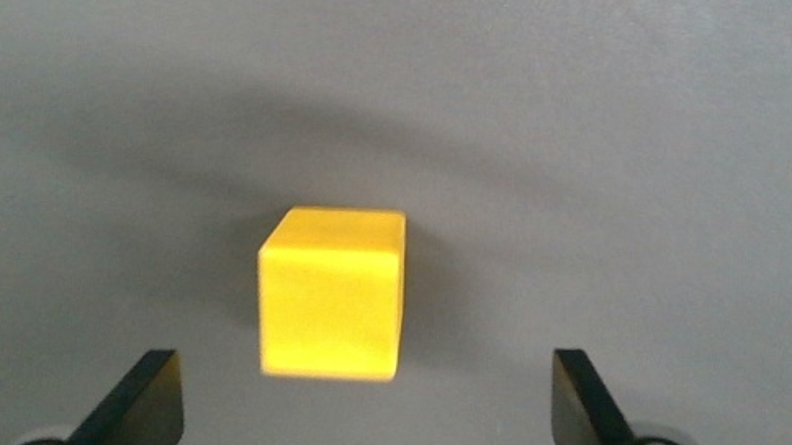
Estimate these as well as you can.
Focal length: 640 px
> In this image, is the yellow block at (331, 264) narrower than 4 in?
Yes.
